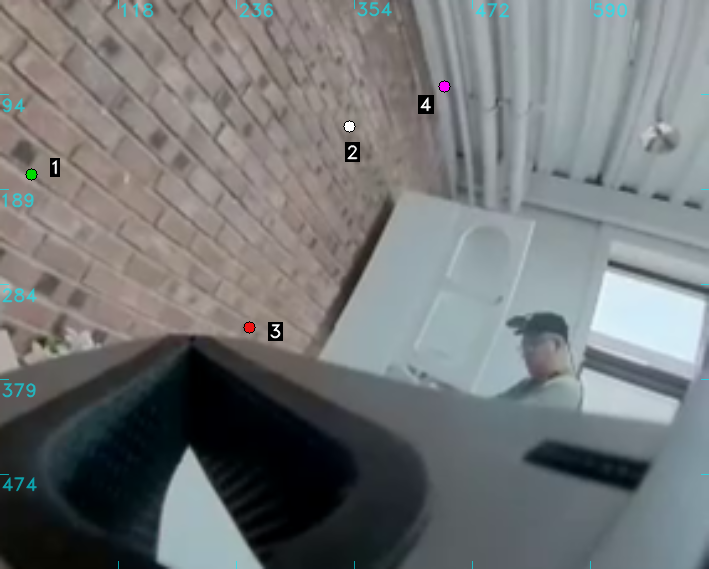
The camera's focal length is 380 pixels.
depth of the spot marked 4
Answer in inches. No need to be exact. 74 inches.
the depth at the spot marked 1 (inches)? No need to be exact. 17 inches.
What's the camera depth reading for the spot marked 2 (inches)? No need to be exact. 49 inches.
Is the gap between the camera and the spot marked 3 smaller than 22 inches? No.
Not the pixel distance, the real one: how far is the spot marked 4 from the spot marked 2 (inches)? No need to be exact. 36 inches.
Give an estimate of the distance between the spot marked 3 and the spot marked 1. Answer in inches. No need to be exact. 32 inches.
